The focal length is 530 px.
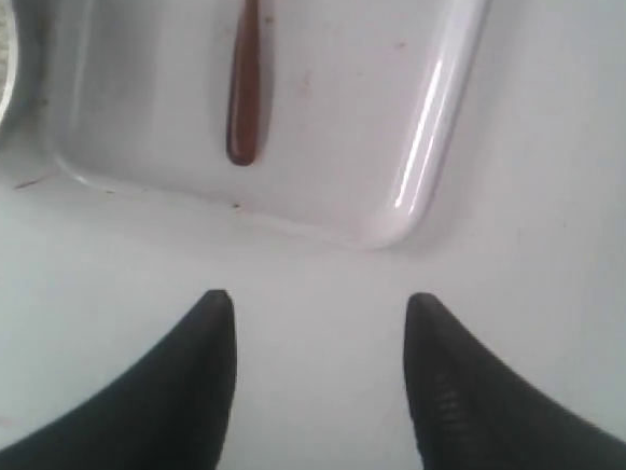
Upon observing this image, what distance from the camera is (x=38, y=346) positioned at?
0.296 m

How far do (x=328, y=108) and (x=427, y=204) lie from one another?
76 mm

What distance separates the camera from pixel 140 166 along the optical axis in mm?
283

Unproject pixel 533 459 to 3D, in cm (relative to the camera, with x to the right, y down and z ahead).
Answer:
(2.6, 2.6, 6.4)

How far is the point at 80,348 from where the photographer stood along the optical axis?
0.977ft

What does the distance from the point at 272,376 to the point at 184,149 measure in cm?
13.5

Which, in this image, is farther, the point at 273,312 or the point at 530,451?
the point at 273,312

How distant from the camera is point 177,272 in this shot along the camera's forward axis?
0.294 metres

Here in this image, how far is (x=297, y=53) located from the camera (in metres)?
0.278

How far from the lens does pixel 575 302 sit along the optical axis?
12.20 inches

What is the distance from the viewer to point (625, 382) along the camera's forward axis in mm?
315

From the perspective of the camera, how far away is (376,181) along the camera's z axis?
290mm

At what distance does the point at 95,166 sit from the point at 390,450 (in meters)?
0.228

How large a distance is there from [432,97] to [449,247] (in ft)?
0.275

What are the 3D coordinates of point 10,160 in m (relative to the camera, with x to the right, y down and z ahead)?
(-0.157, -0.039, 0.279)

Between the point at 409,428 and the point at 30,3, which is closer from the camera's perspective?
the point at 409,428

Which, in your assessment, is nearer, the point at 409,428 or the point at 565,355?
the point at 409,428

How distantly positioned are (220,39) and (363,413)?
0.221 metres

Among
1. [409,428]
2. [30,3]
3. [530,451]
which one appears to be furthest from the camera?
[30,3]

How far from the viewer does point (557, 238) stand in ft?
1.004

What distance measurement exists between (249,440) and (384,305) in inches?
4.26

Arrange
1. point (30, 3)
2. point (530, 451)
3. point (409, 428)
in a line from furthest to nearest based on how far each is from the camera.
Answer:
point (30, 3)
point (409, 428)
point (530, 451)

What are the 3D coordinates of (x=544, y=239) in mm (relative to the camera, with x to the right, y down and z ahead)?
(133, 3, 305)
